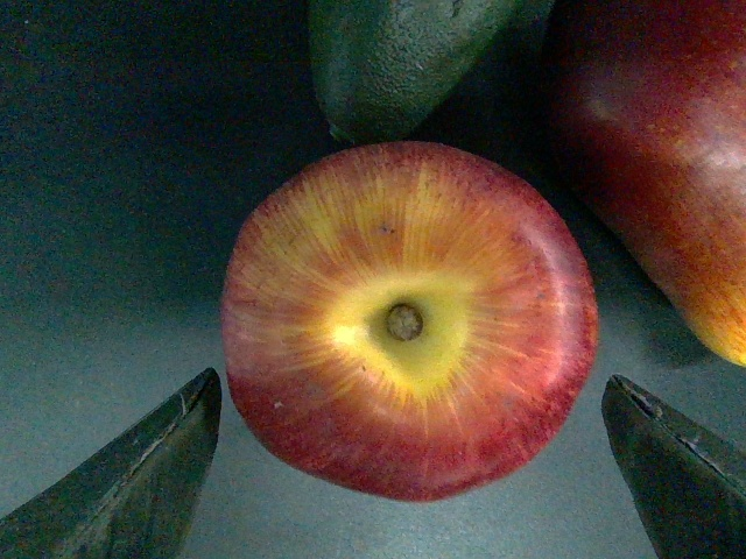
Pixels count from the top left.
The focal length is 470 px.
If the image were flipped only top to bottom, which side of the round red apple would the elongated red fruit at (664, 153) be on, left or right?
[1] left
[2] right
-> 2
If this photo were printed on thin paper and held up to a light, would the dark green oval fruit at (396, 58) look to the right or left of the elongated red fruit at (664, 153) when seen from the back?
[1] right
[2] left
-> 1
